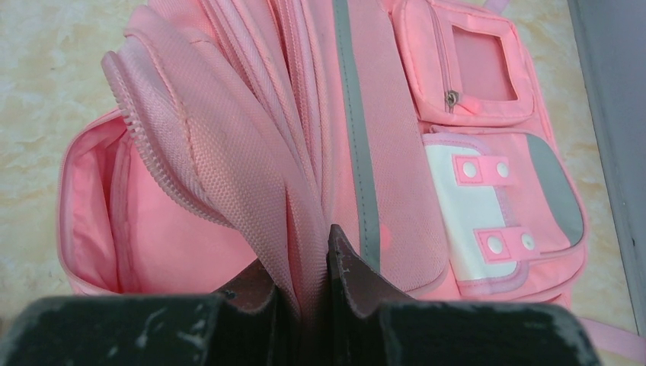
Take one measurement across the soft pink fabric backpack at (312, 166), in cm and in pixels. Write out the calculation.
True size ≈ 42.7 cm
Endpoints: (62, 166), (563, 166)
Apparent size = 563 − 62 = 501 px
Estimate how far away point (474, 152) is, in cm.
28.1
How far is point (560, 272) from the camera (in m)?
0.276
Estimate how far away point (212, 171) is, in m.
0.081
